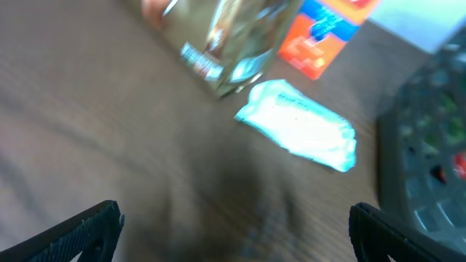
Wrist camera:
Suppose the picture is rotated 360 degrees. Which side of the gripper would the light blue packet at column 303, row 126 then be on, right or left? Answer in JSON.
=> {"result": "right"}
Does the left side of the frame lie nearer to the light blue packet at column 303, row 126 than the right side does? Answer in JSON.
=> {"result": "no"}
